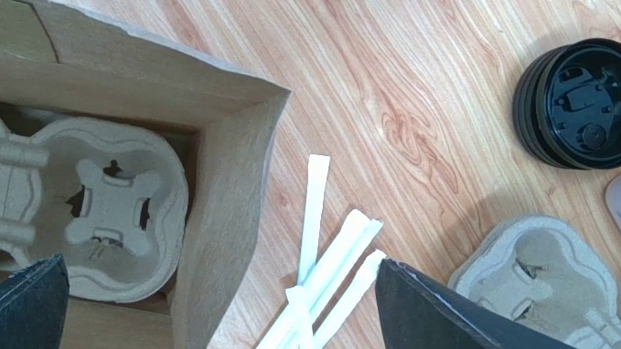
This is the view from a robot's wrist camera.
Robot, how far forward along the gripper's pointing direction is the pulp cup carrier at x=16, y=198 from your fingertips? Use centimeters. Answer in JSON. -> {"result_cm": 16}
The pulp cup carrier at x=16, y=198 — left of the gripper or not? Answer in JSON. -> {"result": true}
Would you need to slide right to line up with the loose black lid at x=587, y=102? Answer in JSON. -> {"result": true}
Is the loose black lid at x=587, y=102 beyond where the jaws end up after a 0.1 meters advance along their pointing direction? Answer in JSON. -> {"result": true}
